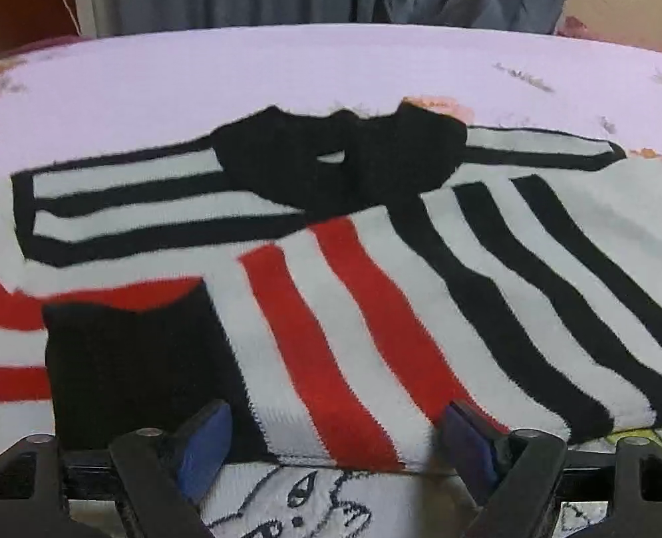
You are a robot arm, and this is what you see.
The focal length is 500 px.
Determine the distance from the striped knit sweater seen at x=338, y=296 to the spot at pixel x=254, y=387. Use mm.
52
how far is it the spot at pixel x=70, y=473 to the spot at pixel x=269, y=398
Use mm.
83
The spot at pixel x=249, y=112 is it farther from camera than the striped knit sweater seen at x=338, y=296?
Yep
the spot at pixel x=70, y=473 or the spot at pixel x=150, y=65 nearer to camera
spot at pixel x=70, y=473
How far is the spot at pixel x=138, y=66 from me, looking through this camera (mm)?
396
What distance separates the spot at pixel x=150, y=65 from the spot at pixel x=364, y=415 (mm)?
374
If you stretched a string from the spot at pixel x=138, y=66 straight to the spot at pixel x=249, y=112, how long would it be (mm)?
153
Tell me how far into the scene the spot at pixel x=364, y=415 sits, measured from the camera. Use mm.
159
